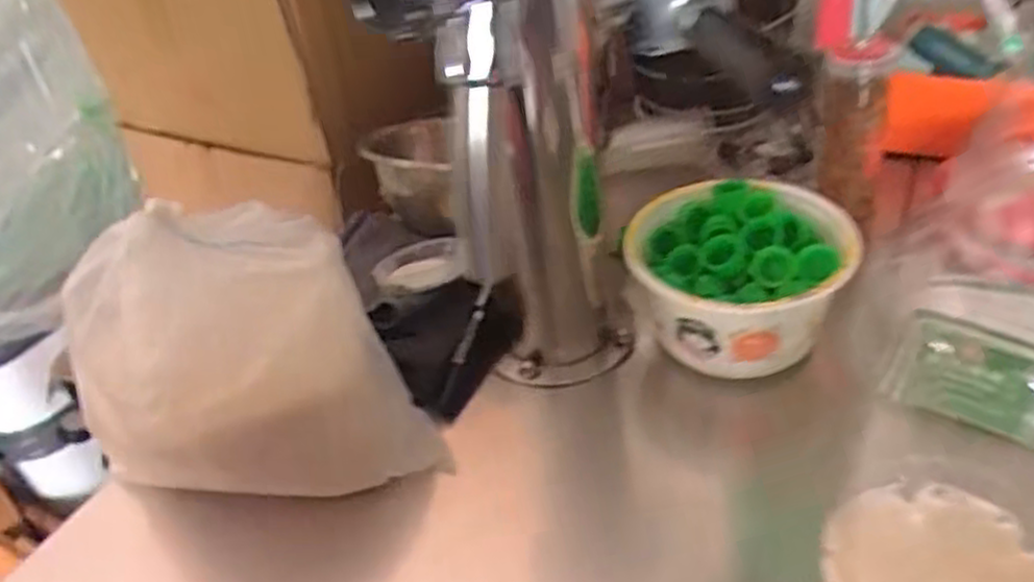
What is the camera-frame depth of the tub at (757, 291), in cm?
63.7
